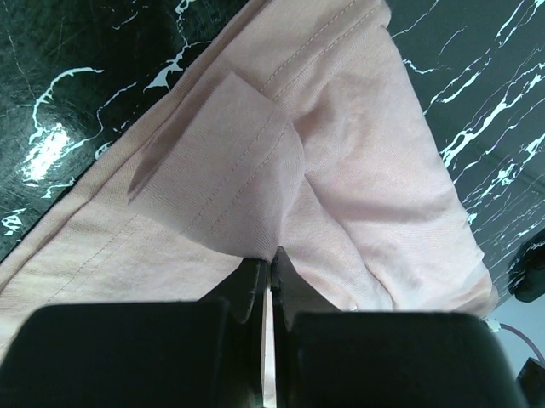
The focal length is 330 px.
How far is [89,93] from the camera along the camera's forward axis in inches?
4.27

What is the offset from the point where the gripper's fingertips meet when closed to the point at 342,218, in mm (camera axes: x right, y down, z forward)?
(45, -13, 57)

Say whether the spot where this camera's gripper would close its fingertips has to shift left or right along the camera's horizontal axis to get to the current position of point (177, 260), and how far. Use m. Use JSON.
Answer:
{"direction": "left", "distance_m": 0.049}

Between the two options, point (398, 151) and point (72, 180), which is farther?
point (398, 151)

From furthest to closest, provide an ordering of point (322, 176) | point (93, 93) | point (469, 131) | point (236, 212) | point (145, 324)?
1. point (469, 131)
2. point (322, 176)
3. point (236, 212)
4. point (93, 93)
5. point (145, 324)

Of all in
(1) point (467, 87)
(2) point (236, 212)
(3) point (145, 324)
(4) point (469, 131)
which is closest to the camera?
(3) point (145, 324)

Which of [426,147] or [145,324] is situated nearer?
[145,324]

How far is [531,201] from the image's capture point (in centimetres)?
38.4

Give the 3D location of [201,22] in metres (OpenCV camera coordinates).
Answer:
(-0.024, -0.062, 0.110)

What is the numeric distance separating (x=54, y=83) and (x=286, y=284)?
0.094 m

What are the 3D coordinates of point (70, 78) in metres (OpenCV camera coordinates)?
(-0.064, -0.041, 0.103)

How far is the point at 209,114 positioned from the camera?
0.400ft

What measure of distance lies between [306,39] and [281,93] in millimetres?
22

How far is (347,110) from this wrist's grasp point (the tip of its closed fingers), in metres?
0.073

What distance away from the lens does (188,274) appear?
0.186 metres

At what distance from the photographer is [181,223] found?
129mm

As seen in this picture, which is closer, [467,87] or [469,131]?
[467,87]

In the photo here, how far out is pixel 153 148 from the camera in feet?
0.410

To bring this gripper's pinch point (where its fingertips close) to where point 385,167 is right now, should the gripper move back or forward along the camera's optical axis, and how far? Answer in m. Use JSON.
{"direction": "forward", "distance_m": 0.041}

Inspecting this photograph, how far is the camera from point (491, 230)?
0.386 metres

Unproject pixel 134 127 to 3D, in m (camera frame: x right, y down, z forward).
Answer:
(-0.051, -0.030, 0.122)

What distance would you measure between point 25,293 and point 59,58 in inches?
4.13

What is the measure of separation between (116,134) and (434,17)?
150mm

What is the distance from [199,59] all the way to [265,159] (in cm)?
4.3

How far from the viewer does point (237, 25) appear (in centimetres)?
11.5

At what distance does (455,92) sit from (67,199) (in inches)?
8.21

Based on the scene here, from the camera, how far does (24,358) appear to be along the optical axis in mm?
31
